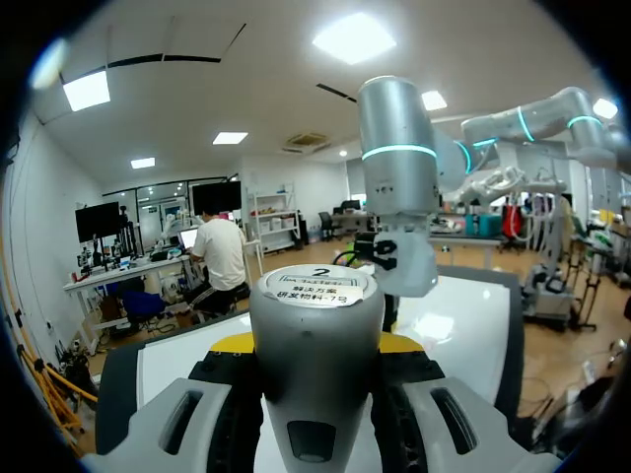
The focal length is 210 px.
1. Is the spot at [212, 277] less than 0.63 m from the camera?
[a] Yes
[b] No
b
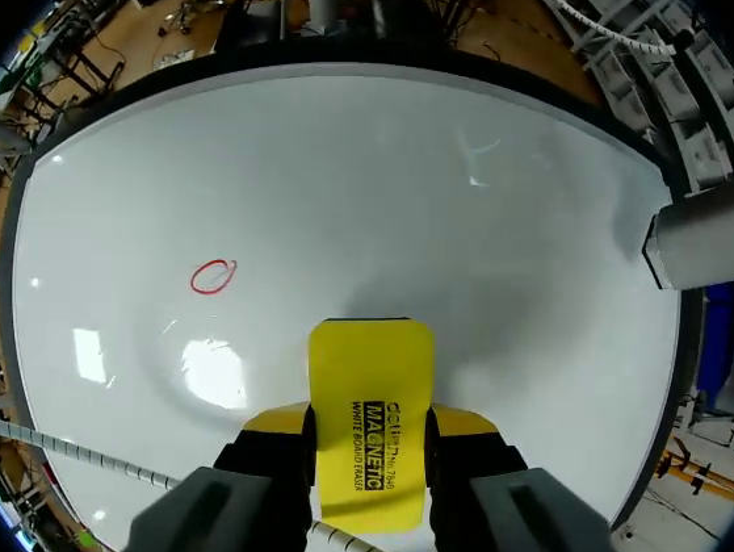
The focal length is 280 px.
2. Is the yellow eraser located at [369, 400] less than 0.21 m from the camera?
[a] Yes
[b] No
a
